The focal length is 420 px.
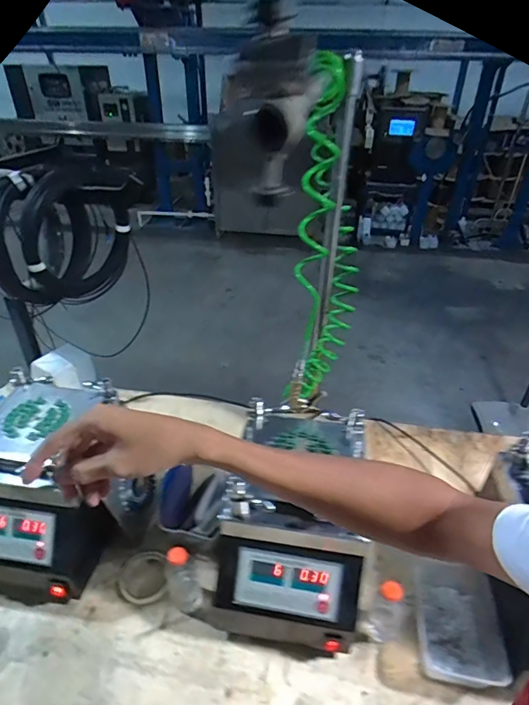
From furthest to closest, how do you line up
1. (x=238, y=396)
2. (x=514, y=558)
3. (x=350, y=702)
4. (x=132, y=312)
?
(x=238, y=396) → (x=132, y=312) → (x=350, y=702) → (x=514, y=558)

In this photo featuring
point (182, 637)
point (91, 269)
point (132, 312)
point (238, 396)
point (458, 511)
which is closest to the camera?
point (458, 511)

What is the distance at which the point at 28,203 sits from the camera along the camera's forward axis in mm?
941

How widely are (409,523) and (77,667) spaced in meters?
0.609

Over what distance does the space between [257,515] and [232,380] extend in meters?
1.836

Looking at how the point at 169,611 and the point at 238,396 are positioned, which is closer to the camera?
the point at 169,611

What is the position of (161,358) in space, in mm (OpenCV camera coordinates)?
(-595, 37, 2457)

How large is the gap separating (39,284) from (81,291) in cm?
17.4

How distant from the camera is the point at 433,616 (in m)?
0.735

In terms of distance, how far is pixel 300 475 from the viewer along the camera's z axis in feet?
1.275

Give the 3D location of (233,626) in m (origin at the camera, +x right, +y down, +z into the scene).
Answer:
(-0.052, 0.462, 0.715)

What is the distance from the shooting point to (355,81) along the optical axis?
688mm

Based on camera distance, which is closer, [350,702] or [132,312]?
[350,702]

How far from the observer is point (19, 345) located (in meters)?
1.203

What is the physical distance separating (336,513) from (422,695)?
47.8cm

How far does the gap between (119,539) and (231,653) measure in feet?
0.895

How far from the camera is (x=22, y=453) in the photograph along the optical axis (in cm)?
68.3

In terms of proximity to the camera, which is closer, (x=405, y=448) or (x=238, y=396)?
(x=405, y=448)

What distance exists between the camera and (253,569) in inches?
25.28

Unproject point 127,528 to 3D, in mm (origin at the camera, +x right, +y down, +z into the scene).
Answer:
(-257, 330, 794)

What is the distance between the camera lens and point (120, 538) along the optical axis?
780 mm

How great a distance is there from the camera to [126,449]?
36.7 centimetres

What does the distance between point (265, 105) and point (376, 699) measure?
0.799m
